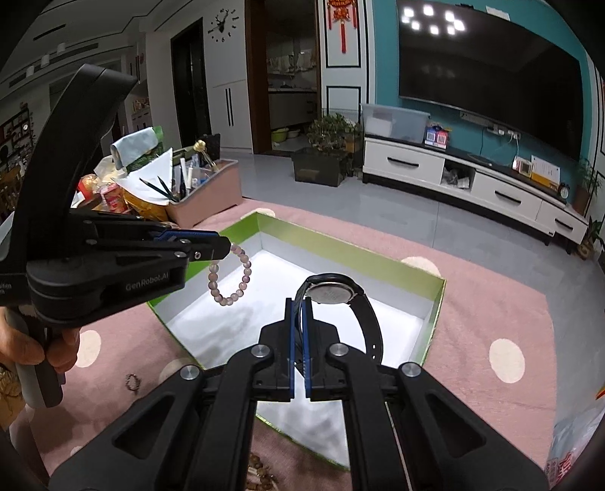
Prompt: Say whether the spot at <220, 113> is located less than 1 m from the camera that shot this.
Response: no

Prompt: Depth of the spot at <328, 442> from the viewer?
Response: 0.15 m or so.

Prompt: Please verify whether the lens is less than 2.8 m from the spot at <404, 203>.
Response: yes

